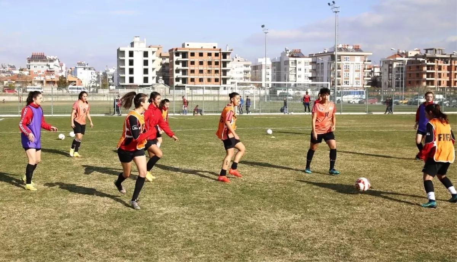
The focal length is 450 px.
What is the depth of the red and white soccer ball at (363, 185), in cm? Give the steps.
Endpoints: (355, 184), (370, 184)
Actual size ≈ 29.7 cm
Size in pixels = 370 - 355 = 15 px
Distance = focal length * actual size / size in pixels = 450 * 29.7 / 15 = 891.0 cm
